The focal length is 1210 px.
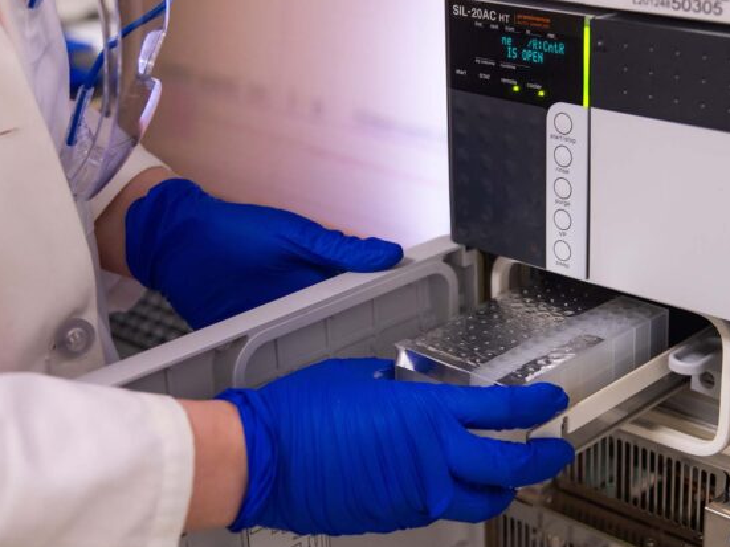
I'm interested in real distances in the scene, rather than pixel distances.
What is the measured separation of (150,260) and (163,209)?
2.2 inches

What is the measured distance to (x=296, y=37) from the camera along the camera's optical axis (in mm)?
1638

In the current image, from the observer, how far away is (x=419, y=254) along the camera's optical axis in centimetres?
110

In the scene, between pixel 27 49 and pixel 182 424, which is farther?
pixel 27 49

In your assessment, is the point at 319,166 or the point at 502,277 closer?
the point at 502,277

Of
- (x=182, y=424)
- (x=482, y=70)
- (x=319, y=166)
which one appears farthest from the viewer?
(x=319, y=166)

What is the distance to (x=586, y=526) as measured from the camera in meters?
1.14

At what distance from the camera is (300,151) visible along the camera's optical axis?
1.68m

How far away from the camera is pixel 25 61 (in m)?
1.03

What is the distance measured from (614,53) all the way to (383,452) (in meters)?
0.35

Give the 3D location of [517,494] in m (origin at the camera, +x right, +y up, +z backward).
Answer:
(0.15, -0.22, -1.18)

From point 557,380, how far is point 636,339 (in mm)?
102

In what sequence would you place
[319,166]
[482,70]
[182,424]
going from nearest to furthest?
[182,424] < [482,70] < [319,166]

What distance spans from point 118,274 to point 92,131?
31cm

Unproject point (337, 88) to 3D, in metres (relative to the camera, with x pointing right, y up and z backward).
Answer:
(-0.04, 0.24, -1.60)

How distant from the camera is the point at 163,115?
192 cm

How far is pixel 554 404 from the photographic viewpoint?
908 mm

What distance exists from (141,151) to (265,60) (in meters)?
0.36

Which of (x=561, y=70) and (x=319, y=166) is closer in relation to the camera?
(x=561, y=70)

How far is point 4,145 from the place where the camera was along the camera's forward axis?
3.15ft

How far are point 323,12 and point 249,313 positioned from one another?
0.70 metres

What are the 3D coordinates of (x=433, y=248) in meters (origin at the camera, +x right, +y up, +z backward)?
(0.06, 0.02, -1.12)

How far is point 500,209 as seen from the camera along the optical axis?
1.05m
